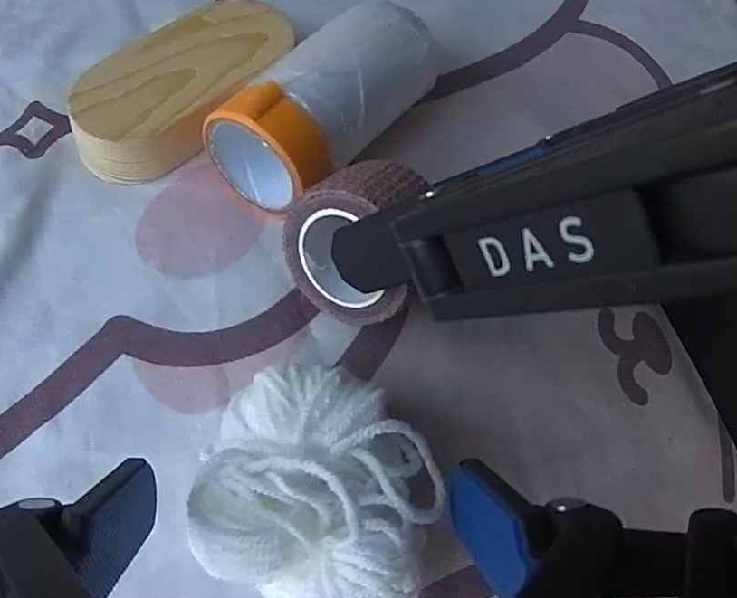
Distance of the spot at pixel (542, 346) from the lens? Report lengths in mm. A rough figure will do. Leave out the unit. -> 226
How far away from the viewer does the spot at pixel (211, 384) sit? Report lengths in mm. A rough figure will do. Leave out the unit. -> 198
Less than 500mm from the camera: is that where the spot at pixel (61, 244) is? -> Yes
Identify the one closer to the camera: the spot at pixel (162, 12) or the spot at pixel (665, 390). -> spot at pixel (665, 390)
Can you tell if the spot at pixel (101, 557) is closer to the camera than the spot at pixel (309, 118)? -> Yes
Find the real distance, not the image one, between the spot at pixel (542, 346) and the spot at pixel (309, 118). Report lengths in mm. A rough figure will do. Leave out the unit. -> 108
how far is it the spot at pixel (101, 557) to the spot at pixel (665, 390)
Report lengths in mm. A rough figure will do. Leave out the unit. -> 198
